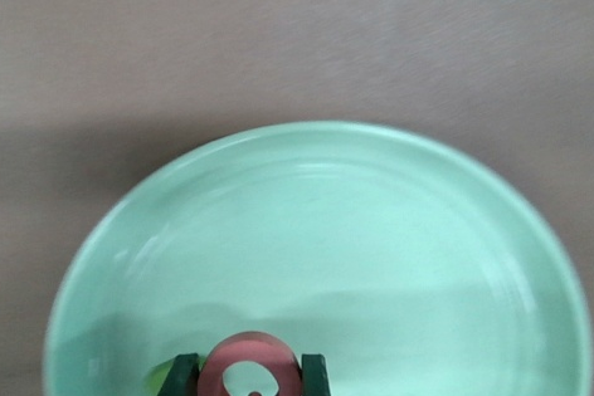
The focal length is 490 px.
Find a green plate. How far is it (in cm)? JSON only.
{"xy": [363, 244], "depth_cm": 18.5}
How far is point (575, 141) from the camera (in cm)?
18.2
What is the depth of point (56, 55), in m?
0.17
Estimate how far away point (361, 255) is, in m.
0.19
